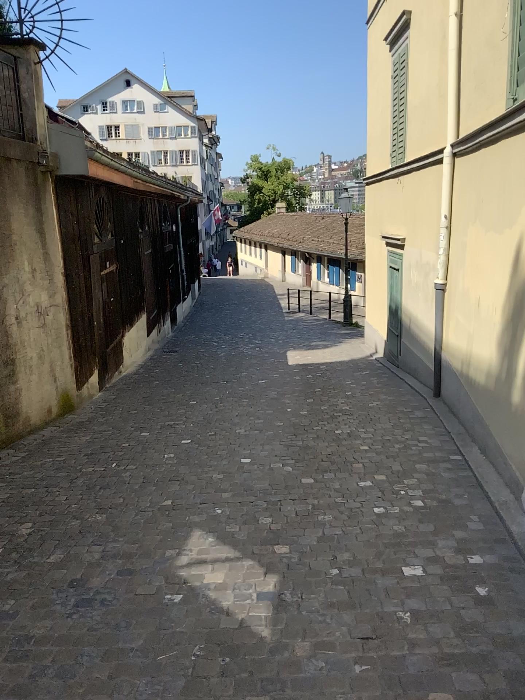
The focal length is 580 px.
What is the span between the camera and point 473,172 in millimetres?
4883

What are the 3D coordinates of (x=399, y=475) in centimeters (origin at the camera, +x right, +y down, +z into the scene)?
(100, 95, 431)

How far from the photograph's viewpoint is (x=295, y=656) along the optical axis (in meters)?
2.29

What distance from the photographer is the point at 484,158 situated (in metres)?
4.58

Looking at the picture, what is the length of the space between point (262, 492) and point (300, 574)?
1246mm

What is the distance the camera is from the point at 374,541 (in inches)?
128

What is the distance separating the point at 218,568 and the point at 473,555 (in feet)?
4.34

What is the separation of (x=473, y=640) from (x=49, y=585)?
2047mm

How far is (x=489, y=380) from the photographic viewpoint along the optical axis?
14.7ft

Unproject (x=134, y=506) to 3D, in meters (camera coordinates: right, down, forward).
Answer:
(-0.90, 1.09, 4.03)

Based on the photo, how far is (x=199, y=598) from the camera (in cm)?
275

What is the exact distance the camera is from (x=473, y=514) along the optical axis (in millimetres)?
3537

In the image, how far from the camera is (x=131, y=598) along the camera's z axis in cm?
279

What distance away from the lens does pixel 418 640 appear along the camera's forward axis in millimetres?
2350

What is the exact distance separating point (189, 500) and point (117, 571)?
1.03 metres

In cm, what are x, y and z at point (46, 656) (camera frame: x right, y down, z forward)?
(-89, 126, 239)
